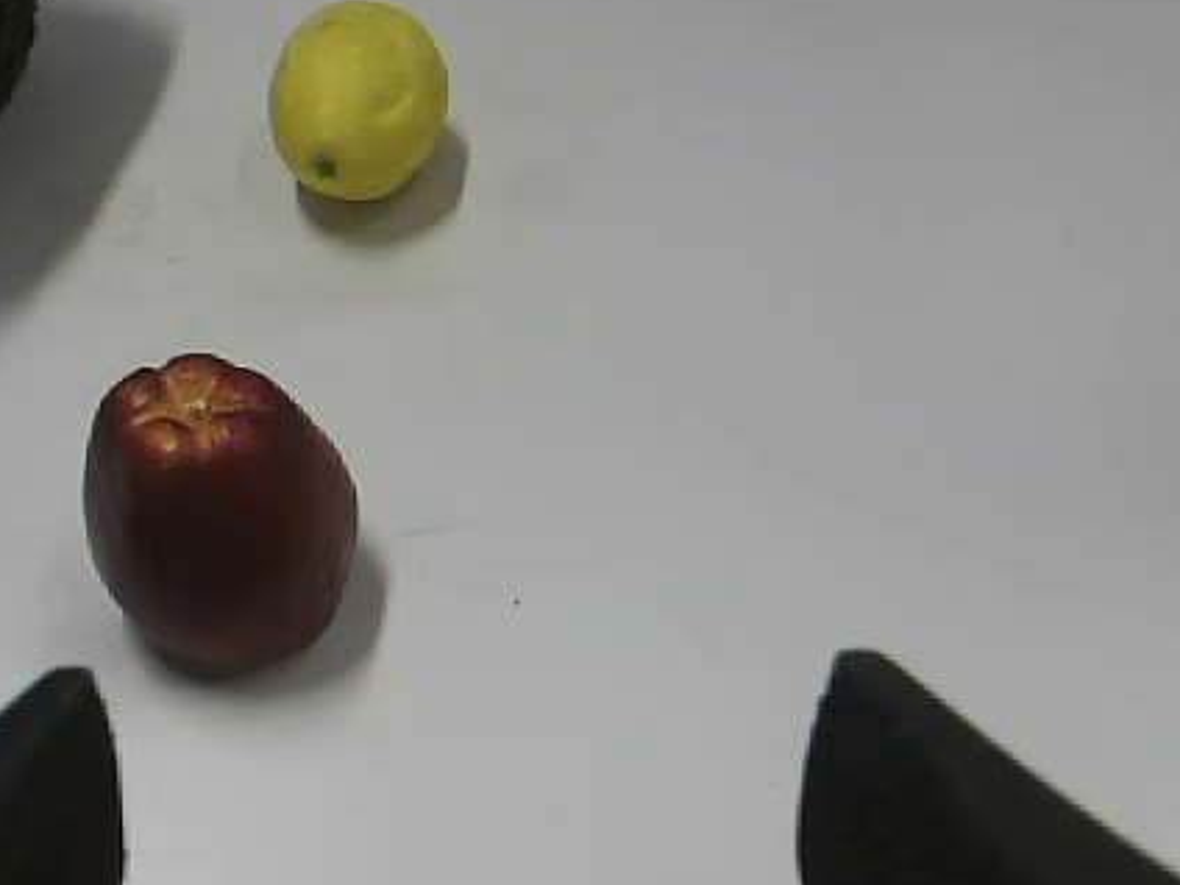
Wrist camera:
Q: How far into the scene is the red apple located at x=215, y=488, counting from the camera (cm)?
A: I'd estimate 33.4 centimeters.
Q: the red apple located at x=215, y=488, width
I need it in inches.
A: Roughly 3.3 inches.
